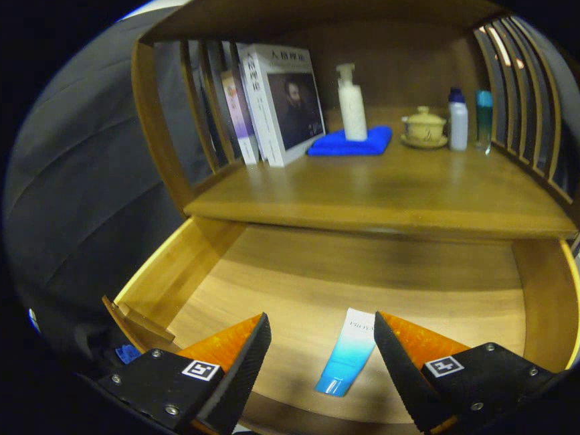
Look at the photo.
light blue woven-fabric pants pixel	not in the image
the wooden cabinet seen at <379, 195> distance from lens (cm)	22.7
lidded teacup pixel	<425, 127>
